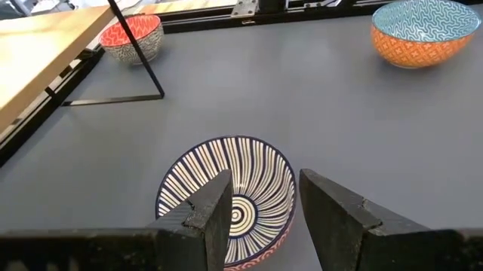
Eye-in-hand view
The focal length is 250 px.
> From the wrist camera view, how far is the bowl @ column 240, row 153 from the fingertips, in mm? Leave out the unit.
141
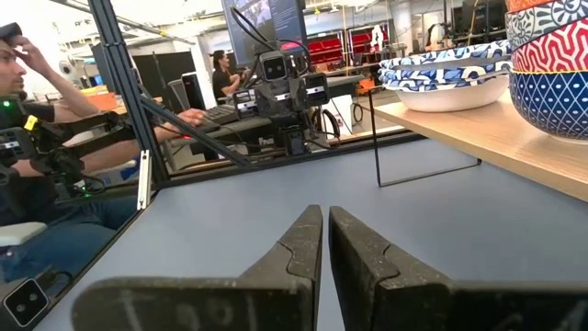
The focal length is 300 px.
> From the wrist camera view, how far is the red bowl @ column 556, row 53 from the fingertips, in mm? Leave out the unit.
234
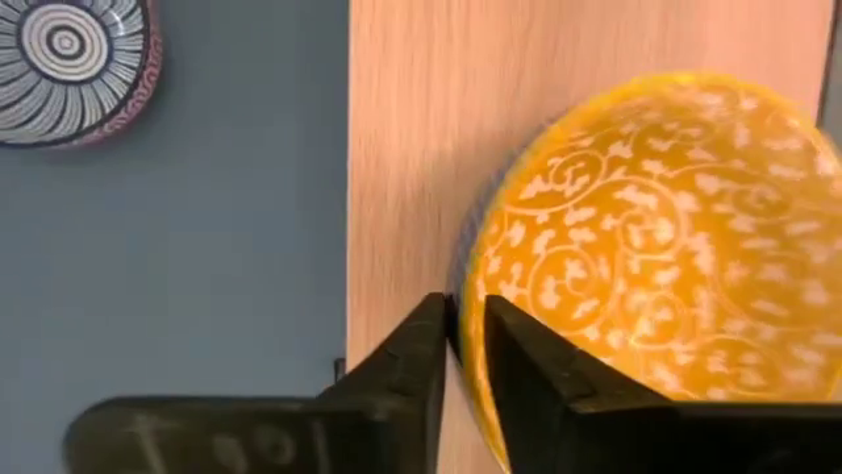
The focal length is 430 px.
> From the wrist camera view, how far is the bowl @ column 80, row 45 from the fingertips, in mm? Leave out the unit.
254
